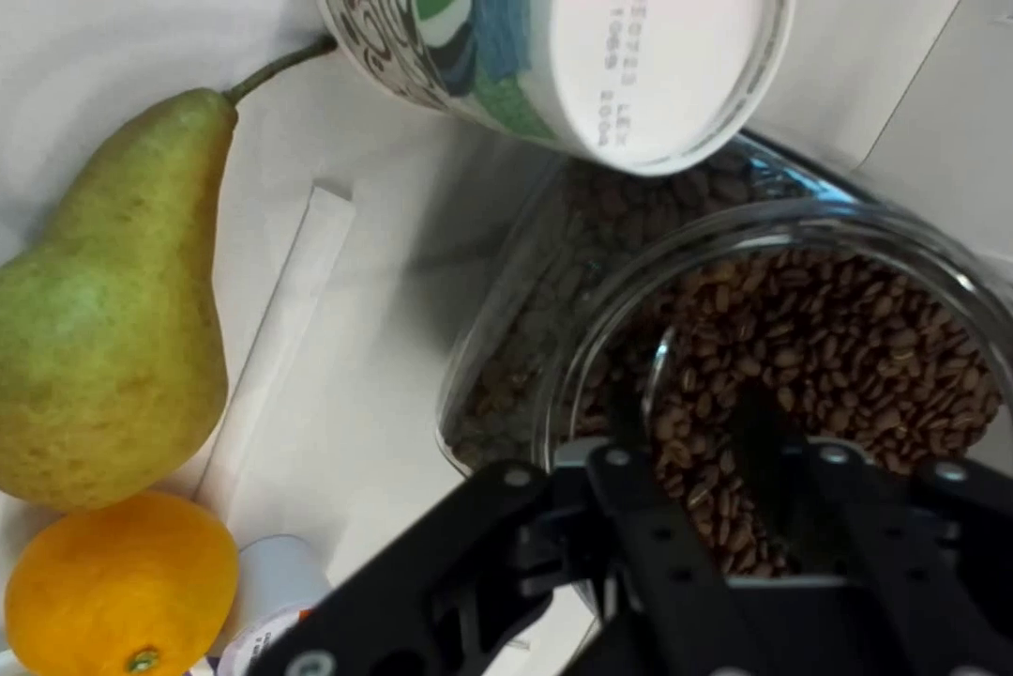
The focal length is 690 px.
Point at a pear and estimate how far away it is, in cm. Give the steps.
Location: (95, 362)
Edges: (47, 506), (170, 98)
Size in the image = √((170 - 47)² + (506 - 98)²) = 426 px
Real size ≈ 10.8 cm
Distance from the camera = focal length × real size / size in the image = 690 × 10.8 / 426 = 17.5 cm
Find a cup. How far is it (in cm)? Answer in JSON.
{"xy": [624, 81], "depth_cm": 13.8}
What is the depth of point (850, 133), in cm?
34.9
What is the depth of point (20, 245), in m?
0.189
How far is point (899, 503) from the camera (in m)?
0.108
